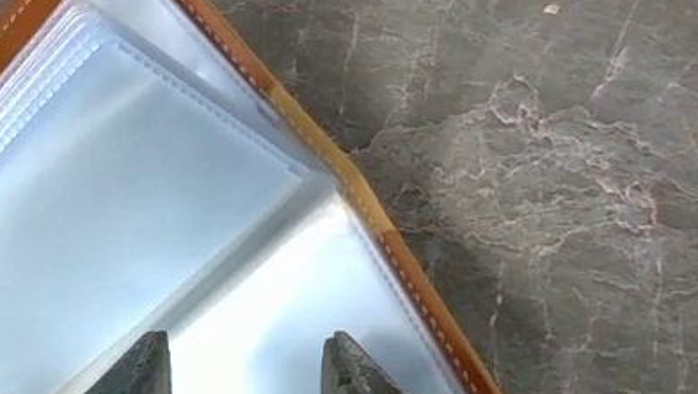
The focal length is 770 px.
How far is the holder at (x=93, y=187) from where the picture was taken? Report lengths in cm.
Close to 14.5 centimeters.
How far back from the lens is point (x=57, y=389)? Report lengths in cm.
Somewhere near 16.6 centimeters.
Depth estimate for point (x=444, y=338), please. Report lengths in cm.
Roughly 15.3 centimeters from the viewpoint.
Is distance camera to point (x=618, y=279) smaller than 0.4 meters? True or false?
true
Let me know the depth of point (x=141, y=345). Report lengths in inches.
Its depth is about 5.1 inches.
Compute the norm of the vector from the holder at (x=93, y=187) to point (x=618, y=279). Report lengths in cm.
Around 11.1 centimeters, point to point.
